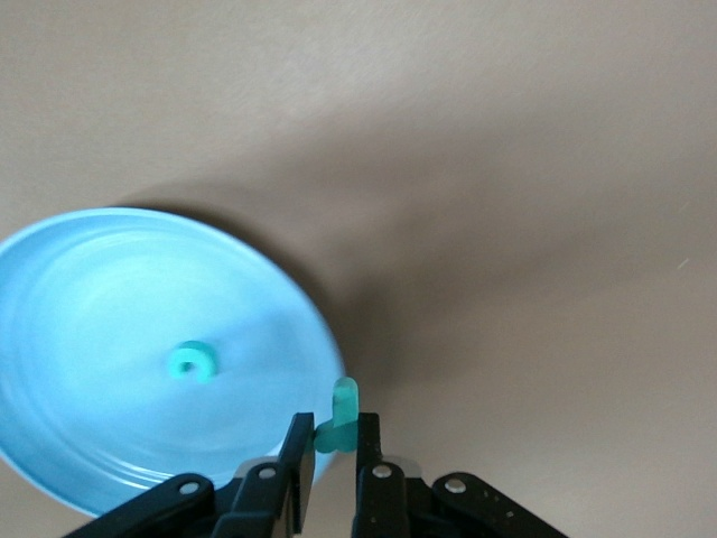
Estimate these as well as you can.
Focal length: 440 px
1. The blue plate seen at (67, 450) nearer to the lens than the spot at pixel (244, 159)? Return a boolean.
false
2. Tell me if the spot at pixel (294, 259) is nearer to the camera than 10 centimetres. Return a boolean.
false
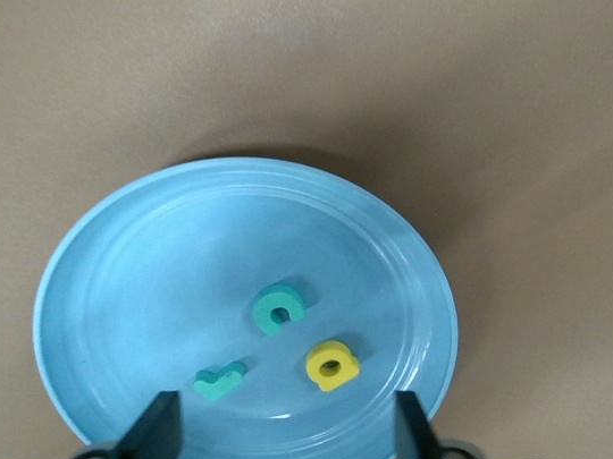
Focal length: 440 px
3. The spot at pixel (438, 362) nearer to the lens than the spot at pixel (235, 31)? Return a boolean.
false
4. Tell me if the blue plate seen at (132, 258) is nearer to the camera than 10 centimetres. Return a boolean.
false
